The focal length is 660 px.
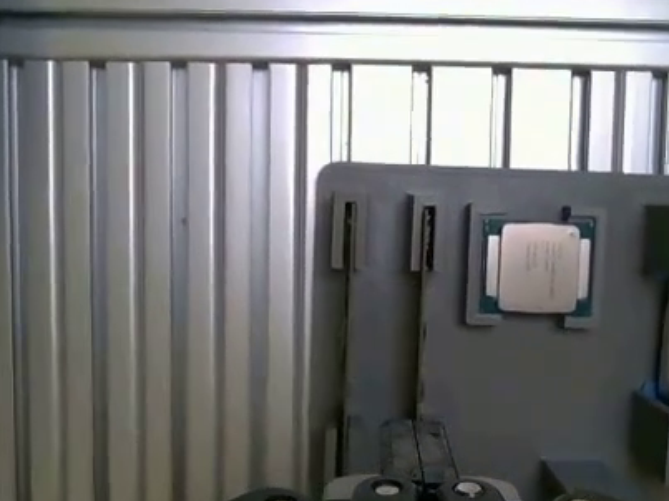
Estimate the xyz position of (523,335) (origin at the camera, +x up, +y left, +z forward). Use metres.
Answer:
(-0.042, -0.093, 0.318)

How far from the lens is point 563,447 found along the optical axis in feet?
1.054

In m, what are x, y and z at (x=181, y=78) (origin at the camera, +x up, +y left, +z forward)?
(0.086, 0.076, 0.330)

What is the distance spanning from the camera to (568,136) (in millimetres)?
321

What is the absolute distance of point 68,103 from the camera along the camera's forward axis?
0.327 metres

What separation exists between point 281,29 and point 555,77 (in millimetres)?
138

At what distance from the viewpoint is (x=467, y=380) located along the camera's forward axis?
320 mm

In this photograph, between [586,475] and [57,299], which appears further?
[57,299]

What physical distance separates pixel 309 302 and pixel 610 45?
0.197 metres

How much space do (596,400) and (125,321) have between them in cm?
23.9

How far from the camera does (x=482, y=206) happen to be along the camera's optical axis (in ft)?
1.005

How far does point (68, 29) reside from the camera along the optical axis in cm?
32.5

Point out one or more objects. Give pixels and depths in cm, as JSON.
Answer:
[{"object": "square silver processor chip", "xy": [540, 266], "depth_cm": 30.3}, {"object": "flat grey plastic fixture", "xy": [492, 395], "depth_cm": 32.0}, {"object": "ram", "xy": [420, 319], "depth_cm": 31.5}, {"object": "silver slatted metal table", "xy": [161, 262], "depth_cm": 33.0}]

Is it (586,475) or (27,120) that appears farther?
(27,120)

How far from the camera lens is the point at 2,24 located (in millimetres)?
327

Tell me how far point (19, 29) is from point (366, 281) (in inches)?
8.32

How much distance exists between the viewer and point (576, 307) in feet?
1.004
